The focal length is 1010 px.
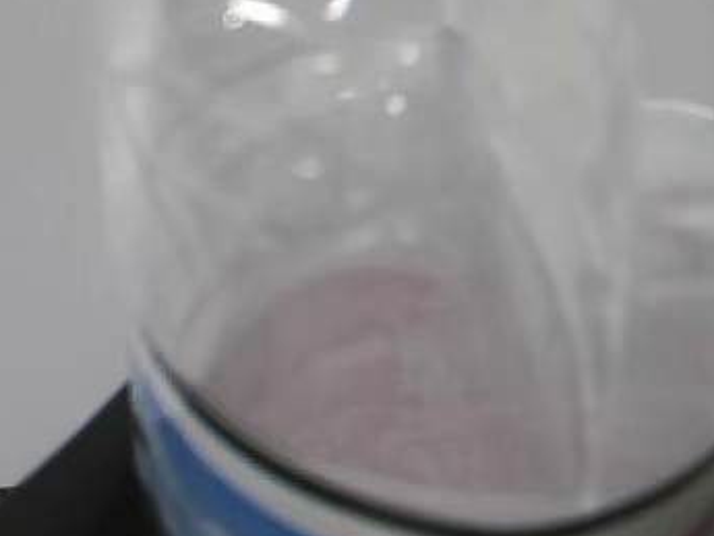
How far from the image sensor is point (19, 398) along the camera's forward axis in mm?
359

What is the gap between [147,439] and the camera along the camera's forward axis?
0.103 meters

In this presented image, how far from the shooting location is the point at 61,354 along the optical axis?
35.3cm

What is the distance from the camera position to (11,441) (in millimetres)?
365
